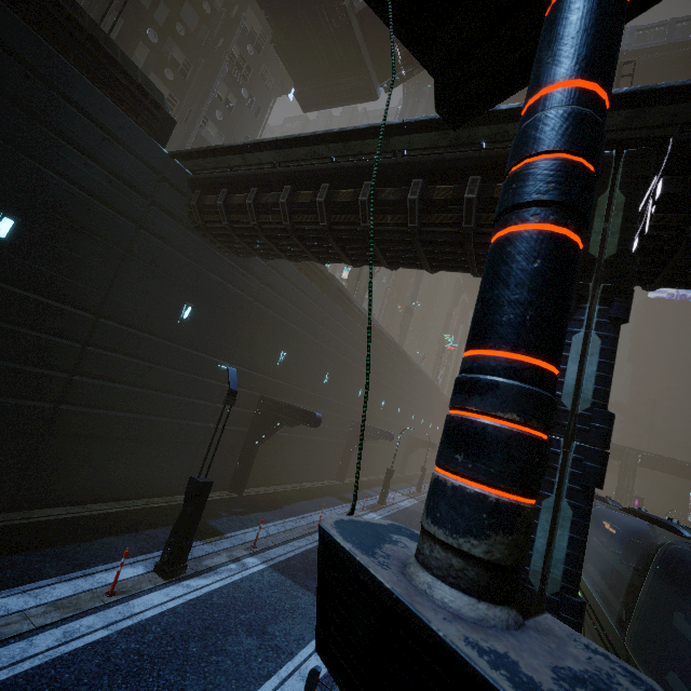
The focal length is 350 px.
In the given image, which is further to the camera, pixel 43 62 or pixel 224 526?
pixel 224 526

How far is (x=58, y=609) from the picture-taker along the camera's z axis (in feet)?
22.7

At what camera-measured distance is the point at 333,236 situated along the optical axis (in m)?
10.5

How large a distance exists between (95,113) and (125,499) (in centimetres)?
1263

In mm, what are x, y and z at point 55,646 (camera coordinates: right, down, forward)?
(-5139, 5331, 6125)

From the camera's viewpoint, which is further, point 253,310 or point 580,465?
point 253,310

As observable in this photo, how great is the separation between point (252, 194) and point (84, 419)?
883 cm

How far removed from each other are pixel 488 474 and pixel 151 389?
14.3 meters

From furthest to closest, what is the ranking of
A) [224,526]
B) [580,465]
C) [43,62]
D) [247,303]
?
[247,303] > [224,526] > [43,62] > [580,465]

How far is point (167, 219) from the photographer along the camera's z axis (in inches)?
476

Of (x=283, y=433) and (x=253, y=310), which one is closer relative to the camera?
(x=253, y=310)

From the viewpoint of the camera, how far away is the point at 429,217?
838 cm

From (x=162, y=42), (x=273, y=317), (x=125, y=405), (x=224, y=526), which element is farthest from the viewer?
(x=162, y=42)

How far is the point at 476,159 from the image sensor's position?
304 inches

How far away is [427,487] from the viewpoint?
39.3m

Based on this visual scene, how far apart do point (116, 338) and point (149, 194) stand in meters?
4.86

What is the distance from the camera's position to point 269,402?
17.6m

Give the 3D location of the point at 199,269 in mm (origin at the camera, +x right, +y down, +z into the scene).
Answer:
(-5726, -2979, 13523)

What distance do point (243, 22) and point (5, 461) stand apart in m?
29.2

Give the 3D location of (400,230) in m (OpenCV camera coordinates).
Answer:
(1.44, -3.03, 9.09)

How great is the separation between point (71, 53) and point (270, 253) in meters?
7.47

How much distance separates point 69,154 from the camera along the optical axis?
9.41 metres

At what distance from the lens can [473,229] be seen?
8023 mm
